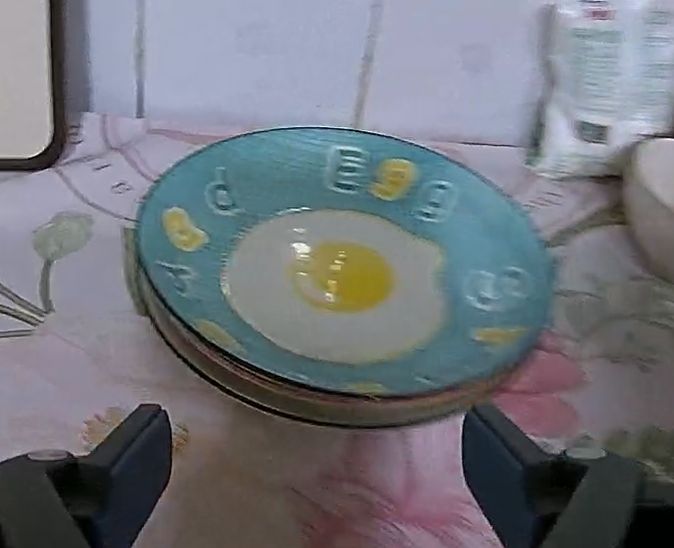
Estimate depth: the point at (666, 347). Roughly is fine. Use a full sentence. The camera sees the point at (666, 347) at a depth of 16 inches.
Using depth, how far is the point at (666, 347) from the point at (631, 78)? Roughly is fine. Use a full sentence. From the point at (666, 347) to the point at (631, 78) it is 8 inches.
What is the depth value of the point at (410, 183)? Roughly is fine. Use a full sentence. The estimated depth of the point at (410, 183) from the camera is 17 inches.
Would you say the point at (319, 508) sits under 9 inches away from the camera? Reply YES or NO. NO
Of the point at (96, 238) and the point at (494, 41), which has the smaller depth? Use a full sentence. Comparing the point at (96, 238) and the point at (494, 41), the smaller distance from the camera belongs to the point at (96, 238).
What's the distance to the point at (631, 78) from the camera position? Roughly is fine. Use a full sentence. From the lens, the point at (631, 78) is about 19 inches away.
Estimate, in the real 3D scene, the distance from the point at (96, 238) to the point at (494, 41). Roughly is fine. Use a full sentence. distance from the point at (96, 238) to the point at (494, 41) is roughly 12 inches
